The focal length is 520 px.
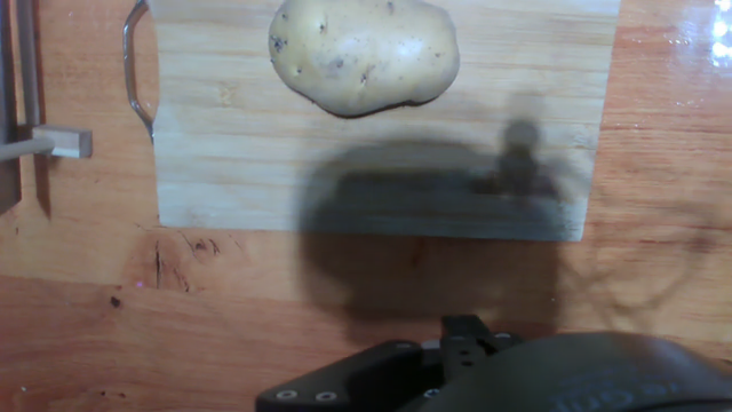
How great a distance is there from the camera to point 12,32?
37.8 centimetres

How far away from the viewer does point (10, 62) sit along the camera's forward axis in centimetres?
37.5

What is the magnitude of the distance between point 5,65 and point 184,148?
0.131 meters

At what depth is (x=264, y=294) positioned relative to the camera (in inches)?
16.93

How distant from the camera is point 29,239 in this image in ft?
1.374

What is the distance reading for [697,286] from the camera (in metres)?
0.430

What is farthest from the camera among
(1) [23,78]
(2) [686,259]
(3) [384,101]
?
(2) [686,259]

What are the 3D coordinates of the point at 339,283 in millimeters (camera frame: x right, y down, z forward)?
(-28, 62, 427)

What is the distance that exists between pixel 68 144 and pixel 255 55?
0.154 m

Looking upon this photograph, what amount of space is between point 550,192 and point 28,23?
0.409m

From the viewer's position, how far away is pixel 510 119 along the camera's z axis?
386 mm

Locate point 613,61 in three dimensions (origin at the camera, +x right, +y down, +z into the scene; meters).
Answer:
(0.177, -0.108, 0.383)

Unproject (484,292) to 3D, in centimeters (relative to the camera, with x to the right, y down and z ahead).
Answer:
(9.2, 7.0, 42.9)

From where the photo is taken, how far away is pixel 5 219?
415 millimetres

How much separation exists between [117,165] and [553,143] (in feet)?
1.100

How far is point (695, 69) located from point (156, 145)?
0.407m

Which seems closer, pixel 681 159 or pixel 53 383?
pixel 681 159

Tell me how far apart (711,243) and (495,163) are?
193 millimetres

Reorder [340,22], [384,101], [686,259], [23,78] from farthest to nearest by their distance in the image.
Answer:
[686,259], [23,78], [384,101], [340,22]

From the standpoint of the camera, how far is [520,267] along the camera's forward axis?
1.390ft

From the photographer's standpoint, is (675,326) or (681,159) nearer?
(681,159)

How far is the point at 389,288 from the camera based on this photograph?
1.405 feet

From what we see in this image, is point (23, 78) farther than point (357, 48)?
Yes
